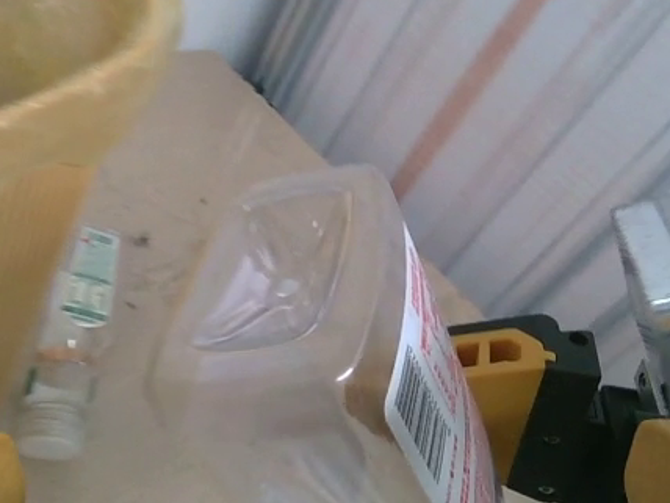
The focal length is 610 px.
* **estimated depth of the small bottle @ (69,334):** 15.3 inches
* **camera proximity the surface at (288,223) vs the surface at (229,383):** The surface at (229,383)
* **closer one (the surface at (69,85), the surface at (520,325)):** The surface at (69,85)
